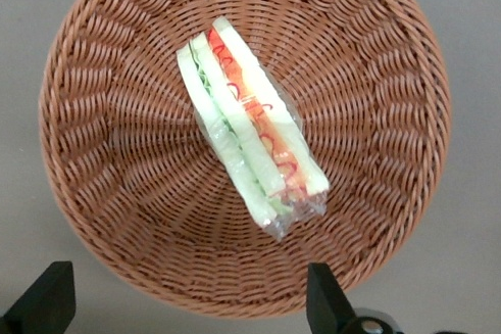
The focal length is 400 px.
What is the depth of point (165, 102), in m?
0.319
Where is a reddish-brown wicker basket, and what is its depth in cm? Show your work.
Pixel: (335, 27)
Edges: (40, 115), (449, 115)
Apparent span = 449 - 40 = 409 px
Physical span ~ 28.8 cm
Depth = focal length * physical span / apparent span = 400 * 28.8 / 409 = 28.2 cm
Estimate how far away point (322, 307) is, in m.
0.123
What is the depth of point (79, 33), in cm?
27.2
